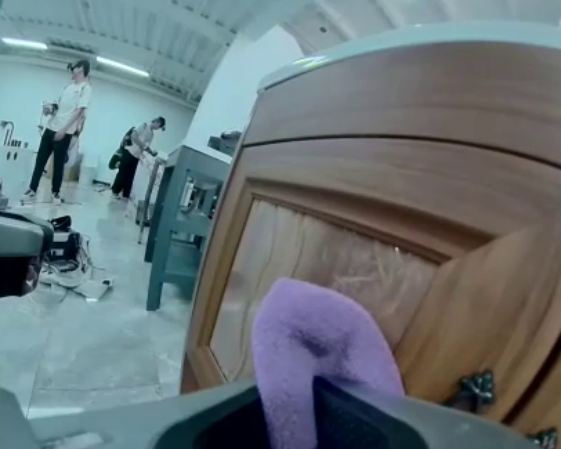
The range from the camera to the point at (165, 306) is 98.2 cm.
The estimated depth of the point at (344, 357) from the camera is 7.5 cm.
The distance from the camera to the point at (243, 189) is 22.1 cm.
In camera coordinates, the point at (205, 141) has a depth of 276.8 cm.
